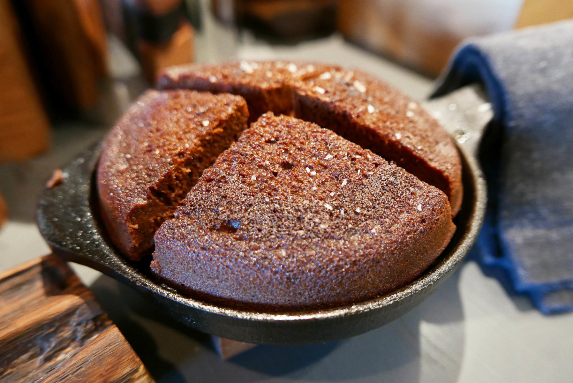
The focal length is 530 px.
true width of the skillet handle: 3.1 cm.
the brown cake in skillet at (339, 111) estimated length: 13.8 cm.
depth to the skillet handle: 28.8 cm.
